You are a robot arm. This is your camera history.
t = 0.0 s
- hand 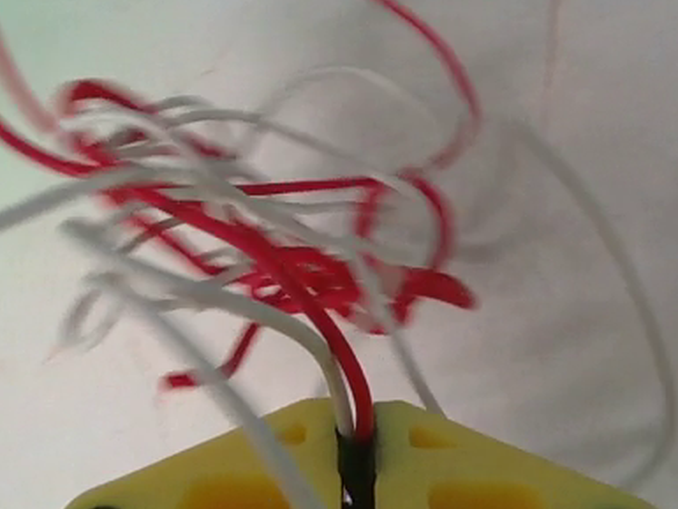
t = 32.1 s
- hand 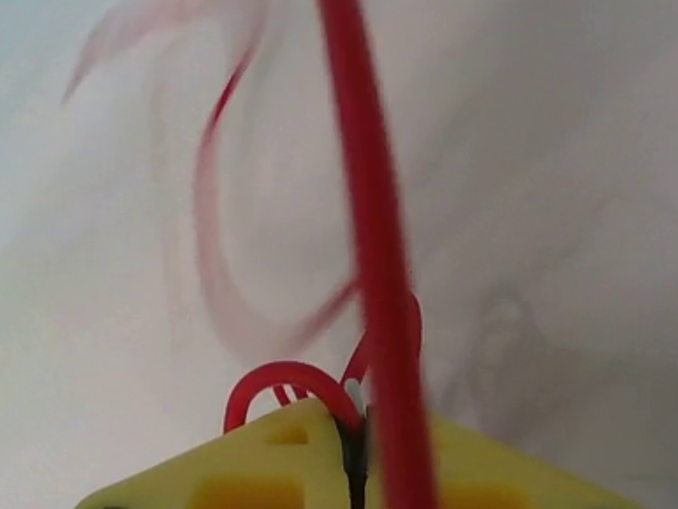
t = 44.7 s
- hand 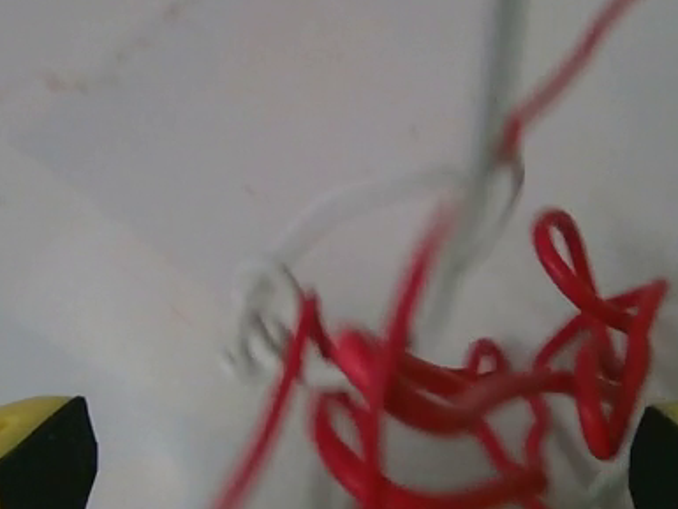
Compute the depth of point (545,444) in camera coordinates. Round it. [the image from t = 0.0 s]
Approximately 14 centimeters.
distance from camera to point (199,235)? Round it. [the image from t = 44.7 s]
19 centimeters from the camera.
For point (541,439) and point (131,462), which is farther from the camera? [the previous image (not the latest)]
It's point (131,462).
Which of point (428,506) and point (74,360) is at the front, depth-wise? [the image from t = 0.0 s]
Point (428,506) is nearer the lens.
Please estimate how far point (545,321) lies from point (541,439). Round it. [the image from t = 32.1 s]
They're about 2 centimeters apart.
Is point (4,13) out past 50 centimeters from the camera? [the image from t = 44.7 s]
no
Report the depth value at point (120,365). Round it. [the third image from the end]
20 centimeters, roughly.
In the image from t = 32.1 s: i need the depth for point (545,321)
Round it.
About 12 centimeters.
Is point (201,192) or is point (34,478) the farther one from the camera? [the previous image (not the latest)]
Point (34,478) is further.
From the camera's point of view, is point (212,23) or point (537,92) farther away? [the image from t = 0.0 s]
Point (212,23) is more distant.
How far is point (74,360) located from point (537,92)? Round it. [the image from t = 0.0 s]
Roughly 15 centimeters in a straight line.
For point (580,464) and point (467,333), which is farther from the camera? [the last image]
Point (467,333) is the more distant one.
